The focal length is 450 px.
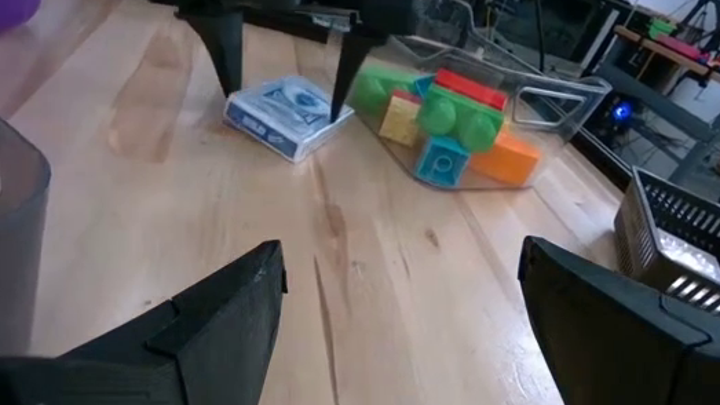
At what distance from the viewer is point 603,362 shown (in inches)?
2.96

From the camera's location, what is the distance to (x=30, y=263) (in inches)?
5.15

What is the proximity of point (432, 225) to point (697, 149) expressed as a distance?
327.9 centimetres

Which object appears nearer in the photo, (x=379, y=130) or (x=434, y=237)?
(x=434, y=237)

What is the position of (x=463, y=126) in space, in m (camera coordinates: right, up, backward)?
(0.080, 0.059, -0.342)

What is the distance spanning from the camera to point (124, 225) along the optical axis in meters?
0.227

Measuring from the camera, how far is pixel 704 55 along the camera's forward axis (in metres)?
2.832

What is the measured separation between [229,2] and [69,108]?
0.425ft

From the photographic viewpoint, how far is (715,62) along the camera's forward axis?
9.069 feet

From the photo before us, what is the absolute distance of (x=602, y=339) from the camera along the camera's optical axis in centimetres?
7.5

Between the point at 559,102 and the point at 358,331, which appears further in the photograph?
the point at 559,102

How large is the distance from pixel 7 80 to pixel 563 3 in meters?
5.514

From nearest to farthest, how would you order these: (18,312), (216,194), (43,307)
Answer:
(18,312)
(43,307)
(216,194)

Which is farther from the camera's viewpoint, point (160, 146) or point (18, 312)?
point (160, 146)

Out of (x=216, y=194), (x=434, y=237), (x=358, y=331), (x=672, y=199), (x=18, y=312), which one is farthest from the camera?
(x=672, y=199)

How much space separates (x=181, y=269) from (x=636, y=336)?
0.197 metres

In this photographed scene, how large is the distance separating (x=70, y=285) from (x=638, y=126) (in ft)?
12.155

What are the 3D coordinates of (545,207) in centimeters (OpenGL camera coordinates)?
(16.5, -0.4, -39.1)

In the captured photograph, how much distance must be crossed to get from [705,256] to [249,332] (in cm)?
41.5

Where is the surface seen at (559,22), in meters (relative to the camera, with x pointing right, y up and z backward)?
(2.234, 2.007, -4.843)

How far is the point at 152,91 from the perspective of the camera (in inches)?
13.37

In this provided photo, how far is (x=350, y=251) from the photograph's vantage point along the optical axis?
0.870ft

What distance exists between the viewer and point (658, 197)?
1.254ft
